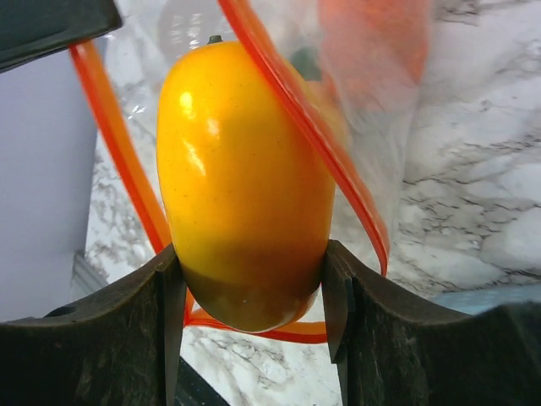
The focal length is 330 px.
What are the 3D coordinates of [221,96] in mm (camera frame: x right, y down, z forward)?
(-14, -31, 95)

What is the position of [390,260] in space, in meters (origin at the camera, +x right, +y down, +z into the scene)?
(0.106, 0.050, 0.297)

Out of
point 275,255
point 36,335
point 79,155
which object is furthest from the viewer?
point 79,155

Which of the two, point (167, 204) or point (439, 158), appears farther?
point (439, 158)

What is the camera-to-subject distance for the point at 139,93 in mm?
556

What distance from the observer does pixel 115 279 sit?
0.632 meters

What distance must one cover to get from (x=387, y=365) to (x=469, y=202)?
0.760 feet

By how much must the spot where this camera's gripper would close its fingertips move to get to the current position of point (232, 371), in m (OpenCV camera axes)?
(-0.046, 0.201, 0.285)

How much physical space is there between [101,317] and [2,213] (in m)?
0.721

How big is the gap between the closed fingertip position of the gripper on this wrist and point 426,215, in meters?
0.187

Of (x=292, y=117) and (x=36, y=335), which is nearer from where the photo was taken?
(x=36, y=335)

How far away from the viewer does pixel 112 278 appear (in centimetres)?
63.9

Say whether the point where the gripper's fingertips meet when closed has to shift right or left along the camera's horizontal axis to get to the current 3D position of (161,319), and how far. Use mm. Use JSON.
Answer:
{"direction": "left", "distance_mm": 27}

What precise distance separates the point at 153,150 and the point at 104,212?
207 millimetres

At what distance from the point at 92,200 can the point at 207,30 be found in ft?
1.426

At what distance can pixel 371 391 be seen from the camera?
0.080 m

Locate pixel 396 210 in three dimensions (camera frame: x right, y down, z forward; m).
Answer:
(0.109, 0.005, 0.293)

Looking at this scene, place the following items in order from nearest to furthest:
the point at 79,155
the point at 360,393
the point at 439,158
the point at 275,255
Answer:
1. the point at 360,393
2. the point at 275,255
3. the point at 439,158
4. the point at 79,155

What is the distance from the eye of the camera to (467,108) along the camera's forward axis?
0.256 meters

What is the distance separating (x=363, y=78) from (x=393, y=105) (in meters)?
0.035

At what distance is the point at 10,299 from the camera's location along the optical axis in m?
0.677

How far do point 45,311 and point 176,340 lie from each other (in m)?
0.805

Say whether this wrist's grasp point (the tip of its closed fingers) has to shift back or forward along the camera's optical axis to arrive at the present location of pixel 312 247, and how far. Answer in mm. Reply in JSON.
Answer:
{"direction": "back", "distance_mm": 30}

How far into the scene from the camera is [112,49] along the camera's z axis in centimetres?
61.1

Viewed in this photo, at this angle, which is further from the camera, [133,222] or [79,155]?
[79,155]

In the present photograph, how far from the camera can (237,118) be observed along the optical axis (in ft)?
0.313

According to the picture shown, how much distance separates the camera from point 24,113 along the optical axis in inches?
23.17
